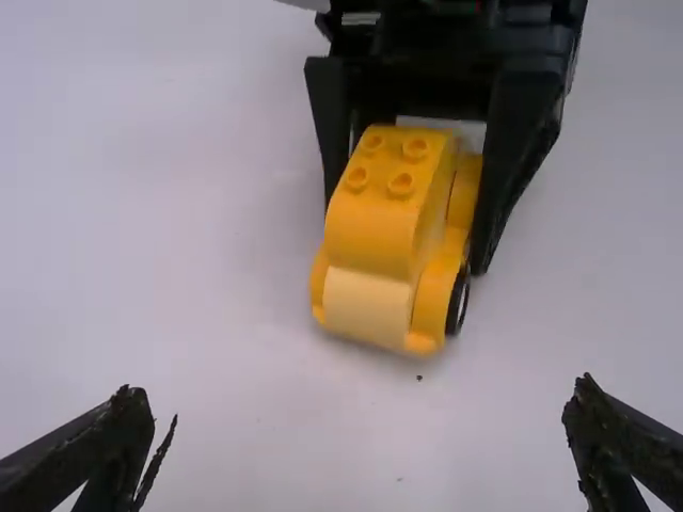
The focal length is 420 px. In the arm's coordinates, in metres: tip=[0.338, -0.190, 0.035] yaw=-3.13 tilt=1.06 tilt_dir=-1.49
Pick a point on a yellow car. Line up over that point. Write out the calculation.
Yellow car: pixel (376, 235)
Where the gripper would land: (375, 461)
Gap right in the image ≈ 0.007 m
Gap up in the image ≈ 0.059 m
Image right, in the arm's axes = (cos(yaw), sin(yaw)) = (cos(-3.13), sin(-3.13)) = (-1.000, -0.012)
Image up, in the arm's axes = (-sin(yaw), cos(yaw)) = (0.012, -1.000)
Move = gap right × image right + gap up × image up = 0.007 × (-1.000, -0.012) + 0.059 × (0.012, -1.000) = (-0.006, -0.059) m
New position = tip + move = (0.338, -0.190) + (-0.006, -0.059) = (0.332, -0.249) m
Distance to move = √((-0.006)² + (-0.059)²) = 0.059 m
Lined up already (within 0.02 m)? 0.059 ≥ 0.02, so no
